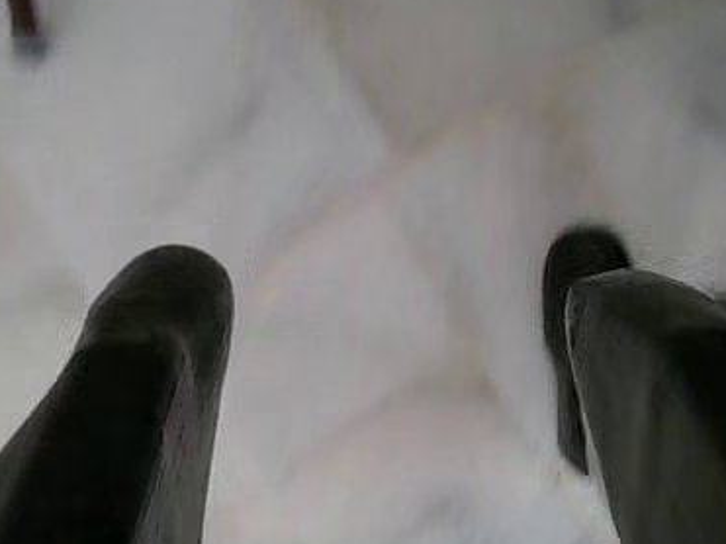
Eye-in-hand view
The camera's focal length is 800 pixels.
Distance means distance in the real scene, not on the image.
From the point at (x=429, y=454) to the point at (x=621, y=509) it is 55.4 cm.
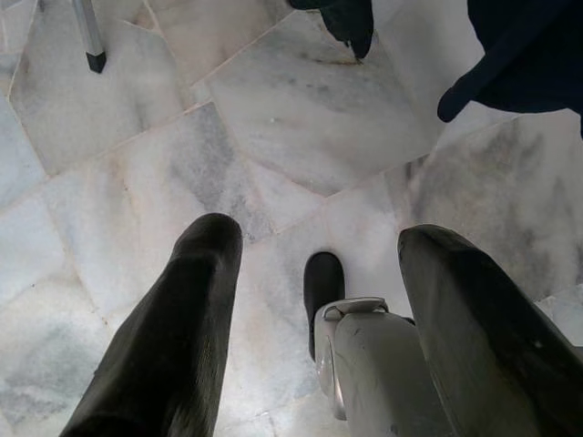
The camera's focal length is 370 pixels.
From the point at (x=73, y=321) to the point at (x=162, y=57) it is 49.8 cm.
